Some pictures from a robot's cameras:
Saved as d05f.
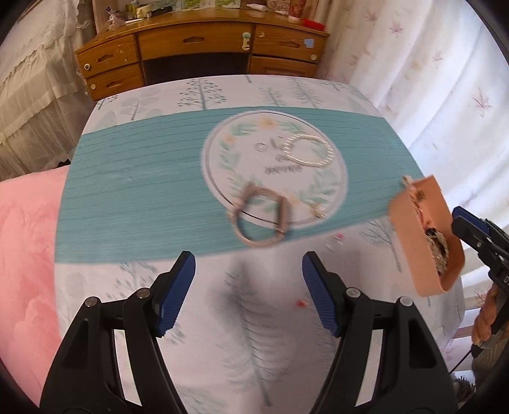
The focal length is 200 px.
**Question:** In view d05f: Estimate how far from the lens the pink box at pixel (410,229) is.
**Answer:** 198 millimetres

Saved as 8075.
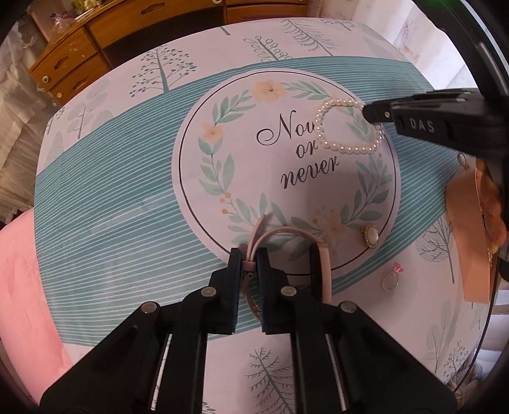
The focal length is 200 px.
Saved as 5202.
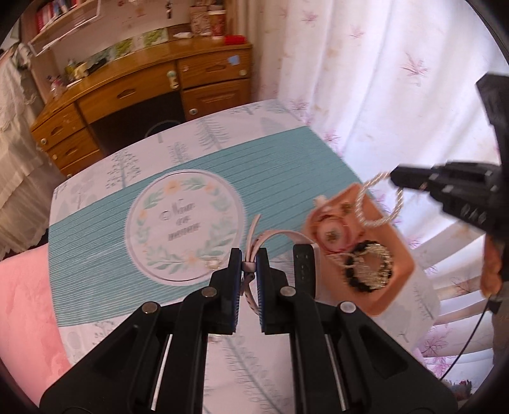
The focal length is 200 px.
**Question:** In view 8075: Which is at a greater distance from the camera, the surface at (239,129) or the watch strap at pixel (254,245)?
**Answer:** the surface at (239,129)

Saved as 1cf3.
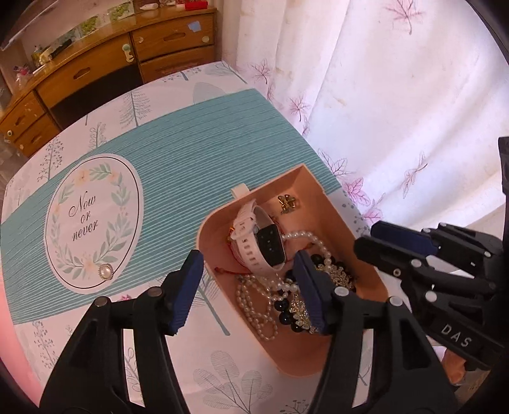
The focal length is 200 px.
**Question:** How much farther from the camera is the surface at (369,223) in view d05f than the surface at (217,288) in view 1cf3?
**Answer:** 44 millimetres

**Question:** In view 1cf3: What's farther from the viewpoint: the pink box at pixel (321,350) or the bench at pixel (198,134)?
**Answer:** the bench

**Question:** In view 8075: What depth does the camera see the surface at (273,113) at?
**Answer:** 160 millimetres

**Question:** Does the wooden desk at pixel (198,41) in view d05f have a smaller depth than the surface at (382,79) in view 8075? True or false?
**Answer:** false

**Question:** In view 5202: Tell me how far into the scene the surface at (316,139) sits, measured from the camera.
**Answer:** 408 millimetres

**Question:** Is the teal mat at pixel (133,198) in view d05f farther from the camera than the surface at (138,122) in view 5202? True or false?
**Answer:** false

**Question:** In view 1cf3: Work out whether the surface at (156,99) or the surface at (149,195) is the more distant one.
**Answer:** the surface at (156,99)

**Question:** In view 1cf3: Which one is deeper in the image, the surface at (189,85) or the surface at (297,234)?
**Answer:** the surface at (189,85)

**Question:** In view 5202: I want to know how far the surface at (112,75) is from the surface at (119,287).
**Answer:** 867 millimetres

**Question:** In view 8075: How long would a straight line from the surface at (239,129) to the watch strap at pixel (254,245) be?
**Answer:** 95 millimetres

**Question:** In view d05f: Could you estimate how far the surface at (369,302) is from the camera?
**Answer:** 65 millimetres

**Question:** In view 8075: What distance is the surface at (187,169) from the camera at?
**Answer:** 147 millimetres

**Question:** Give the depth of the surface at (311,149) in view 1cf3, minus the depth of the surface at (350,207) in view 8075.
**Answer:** 132 millimetres

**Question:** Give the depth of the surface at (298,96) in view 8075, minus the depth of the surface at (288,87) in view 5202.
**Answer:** -446 millimetres

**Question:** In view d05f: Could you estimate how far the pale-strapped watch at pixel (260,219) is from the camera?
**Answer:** 215 millimetres

